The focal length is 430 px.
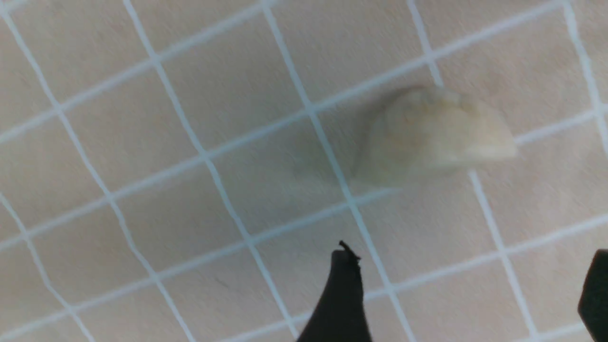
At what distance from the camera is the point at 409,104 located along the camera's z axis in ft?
0.56

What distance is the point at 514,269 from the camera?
183mm

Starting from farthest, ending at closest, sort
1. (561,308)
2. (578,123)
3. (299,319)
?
1. (299,319)
2. (578,123)
3. (561,308)

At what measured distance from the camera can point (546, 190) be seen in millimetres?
174

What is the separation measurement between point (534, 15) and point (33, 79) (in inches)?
7.96

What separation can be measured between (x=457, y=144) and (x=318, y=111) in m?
0.06

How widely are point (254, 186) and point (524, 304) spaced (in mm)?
126

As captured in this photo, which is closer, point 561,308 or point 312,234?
point 561,308

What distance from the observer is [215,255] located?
19.5 cm

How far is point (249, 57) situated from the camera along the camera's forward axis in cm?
17.2

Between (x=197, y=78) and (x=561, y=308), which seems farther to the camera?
(x=197, y=78)

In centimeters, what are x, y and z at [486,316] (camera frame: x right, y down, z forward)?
(7.8, 6.1, 18.9)

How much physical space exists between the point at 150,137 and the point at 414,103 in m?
0.11

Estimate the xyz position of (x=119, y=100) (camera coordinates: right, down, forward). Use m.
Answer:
(-0.079, -0.032, 0.182)

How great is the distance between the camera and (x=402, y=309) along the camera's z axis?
0.09 meters

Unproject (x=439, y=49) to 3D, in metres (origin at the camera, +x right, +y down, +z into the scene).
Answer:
(0.051, -0.049, 0.165)

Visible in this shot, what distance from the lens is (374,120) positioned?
0.570 ft

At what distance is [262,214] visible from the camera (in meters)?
0.19

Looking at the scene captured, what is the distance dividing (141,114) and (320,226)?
90 mm

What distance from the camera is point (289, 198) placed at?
18.5 centimetres

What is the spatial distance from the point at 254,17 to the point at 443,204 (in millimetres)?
108

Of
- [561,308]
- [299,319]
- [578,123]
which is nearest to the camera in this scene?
[561,308]

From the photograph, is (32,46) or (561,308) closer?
(561,308)
